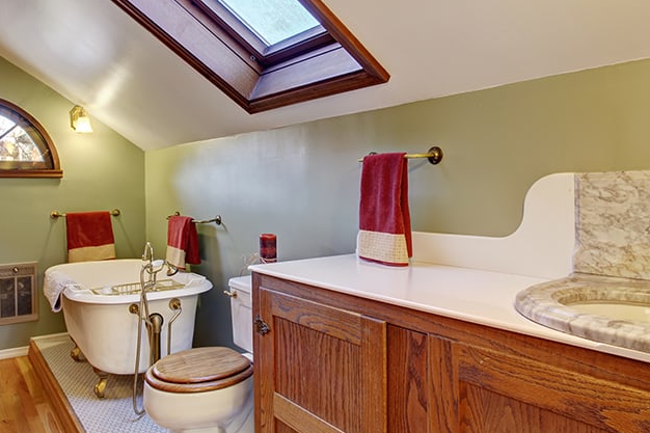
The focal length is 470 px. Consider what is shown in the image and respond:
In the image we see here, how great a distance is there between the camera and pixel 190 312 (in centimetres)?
275

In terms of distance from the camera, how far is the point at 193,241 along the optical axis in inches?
120

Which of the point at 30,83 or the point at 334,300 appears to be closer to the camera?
the point at 334,300

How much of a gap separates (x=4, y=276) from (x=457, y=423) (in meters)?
3.64

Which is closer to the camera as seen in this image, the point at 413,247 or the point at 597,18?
the point at 597,18

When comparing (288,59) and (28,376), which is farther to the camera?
(28,376)

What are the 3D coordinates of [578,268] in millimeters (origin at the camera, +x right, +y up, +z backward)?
(679, -136, -1360)

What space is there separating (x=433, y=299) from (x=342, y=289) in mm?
241

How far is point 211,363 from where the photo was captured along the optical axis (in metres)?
2.01

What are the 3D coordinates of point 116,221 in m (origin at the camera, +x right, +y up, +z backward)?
(-1.82, -0.04, -3.93)

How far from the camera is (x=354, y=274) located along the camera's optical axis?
4.85ft

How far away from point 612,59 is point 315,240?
1.35 metres

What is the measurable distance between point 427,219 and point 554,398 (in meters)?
0.93

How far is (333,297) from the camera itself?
130 centimetres

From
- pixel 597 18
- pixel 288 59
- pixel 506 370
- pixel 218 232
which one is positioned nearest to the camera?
pixel 506 370

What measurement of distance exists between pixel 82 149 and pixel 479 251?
11.1 feet

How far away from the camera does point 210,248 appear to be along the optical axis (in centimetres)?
307

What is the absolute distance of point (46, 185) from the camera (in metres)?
3.56

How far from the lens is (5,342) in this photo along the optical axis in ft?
11.4

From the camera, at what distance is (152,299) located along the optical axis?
2.55m

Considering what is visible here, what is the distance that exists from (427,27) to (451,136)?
388 mm

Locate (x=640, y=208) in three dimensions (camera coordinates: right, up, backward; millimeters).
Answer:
(774, 25, -1251)

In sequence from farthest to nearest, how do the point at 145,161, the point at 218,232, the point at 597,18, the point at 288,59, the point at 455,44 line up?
the point at 145,161 > the point at 218,232 > the point at 288,59 > the point at 455,44 > the point at 597,18
